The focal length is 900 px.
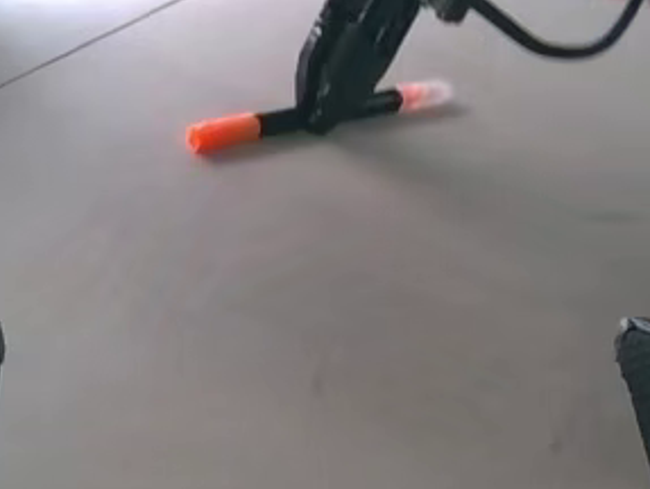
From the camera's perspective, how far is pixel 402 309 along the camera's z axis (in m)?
0.28

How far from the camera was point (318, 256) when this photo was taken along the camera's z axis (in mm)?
304

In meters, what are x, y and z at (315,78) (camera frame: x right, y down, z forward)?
(-0.005, -0.069, 0.382)

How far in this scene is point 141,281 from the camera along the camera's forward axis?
0.28m

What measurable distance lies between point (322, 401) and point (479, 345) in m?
0.06

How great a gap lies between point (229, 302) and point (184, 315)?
0.02 meters

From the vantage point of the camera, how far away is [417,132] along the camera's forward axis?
0.40 metres

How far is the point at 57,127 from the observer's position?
0.37m

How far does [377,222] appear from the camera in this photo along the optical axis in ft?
1.08

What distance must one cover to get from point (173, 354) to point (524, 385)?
0.325 ft

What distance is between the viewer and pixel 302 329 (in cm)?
26.8

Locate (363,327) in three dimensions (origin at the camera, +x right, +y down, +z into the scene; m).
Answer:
(0.011, 0.025, 0.272)

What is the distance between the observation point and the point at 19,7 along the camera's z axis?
1.592 ft

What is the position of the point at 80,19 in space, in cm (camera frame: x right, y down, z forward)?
(-13.2, -12.2, 47.9)

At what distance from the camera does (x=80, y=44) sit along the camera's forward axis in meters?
0.45
